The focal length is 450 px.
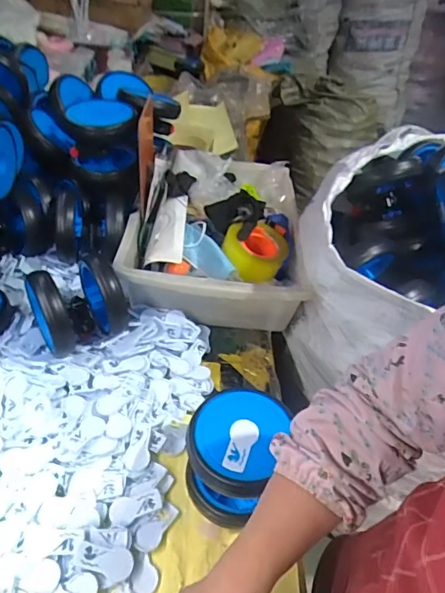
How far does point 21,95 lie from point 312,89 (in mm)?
1550

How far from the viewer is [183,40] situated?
2302 millimetres

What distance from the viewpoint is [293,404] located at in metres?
0.89

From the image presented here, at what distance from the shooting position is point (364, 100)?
2.07 m

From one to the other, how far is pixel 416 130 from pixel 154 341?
708mm

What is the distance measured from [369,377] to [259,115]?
1794mm

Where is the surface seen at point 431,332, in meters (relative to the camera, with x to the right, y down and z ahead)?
(0.150, 0.026, 0.322)

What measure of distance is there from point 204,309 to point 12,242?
15.09 inches

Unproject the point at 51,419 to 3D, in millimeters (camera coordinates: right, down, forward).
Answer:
(-233, 168, 613)

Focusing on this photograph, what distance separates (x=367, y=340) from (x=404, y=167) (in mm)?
314

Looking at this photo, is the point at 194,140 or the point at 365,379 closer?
the point at 365,379

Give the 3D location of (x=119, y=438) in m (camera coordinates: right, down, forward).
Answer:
(-0.140, 0.192, 0.608)

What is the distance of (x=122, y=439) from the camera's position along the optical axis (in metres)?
0.61

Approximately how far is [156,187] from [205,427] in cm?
51.2

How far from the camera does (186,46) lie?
7.606 ft

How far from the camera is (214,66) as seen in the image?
207.3 cm

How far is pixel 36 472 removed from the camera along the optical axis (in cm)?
56.0

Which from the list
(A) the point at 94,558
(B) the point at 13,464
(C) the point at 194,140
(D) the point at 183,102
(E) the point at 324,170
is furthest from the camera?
(E) the point at 324,170

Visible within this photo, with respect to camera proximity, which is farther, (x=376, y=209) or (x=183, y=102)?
(x=183, y=102)

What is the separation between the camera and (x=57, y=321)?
64.6 centimetres

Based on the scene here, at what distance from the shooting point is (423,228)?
73.2 centimetres

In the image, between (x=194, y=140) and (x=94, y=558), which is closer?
(x=94, y=558)

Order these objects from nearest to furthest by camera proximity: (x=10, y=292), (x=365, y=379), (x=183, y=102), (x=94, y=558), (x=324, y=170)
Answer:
(x=365, y=379)
(x=94, y=558)
(x=10, y=292)
(x=183, y=102)
(x=324, y=170)
